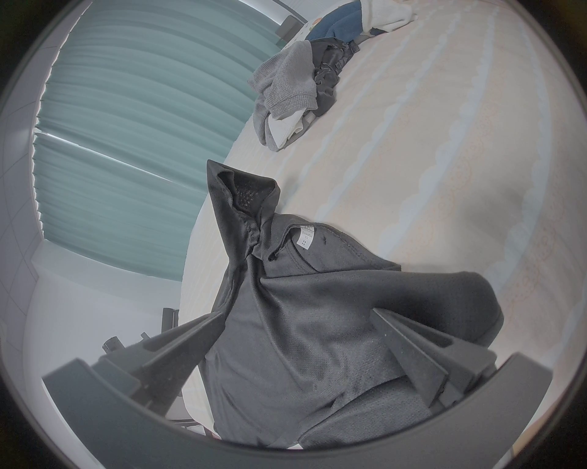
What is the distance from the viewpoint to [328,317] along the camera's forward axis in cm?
12.4

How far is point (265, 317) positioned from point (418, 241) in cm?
16.9

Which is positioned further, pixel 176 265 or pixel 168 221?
pixel 176 265

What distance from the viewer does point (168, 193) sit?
51.76 inches

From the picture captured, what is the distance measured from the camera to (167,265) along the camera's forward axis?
1882 millimetres

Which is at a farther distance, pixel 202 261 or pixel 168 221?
pixel 168 221

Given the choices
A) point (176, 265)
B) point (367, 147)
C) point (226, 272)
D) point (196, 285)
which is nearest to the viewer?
point (367, 147)

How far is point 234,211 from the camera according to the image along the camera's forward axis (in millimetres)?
195

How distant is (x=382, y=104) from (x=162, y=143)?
1.645m

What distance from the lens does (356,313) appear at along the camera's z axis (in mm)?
108

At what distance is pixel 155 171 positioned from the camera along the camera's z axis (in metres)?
1.125

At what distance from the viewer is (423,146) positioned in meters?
0.100

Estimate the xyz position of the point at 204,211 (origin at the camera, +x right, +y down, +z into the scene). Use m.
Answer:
(-0.609, -0.164, 1.000)

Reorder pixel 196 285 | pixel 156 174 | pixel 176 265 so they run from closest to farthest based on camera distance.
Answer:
pixel 196 285
pixel 156 174
pixel 176 265

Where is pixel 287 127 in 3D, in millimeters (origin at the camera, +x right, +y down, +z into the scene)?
(-9, -188, 245)

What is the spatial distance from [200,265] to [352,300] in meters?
0.659

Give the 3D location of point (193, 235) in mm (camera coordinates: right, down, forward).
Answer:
(-786, 7, 1127)

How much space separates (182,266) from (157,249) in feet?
1.489

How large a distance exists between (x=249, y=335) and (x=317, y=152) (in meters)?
0.284

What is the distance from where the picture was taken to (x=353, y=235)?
136 mm

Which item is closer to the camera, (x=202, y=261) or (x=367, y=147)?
(x=367, y=147)

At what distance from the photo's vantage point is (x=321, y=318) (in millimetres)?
129

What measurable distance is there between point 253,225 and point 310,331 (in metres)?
0.154
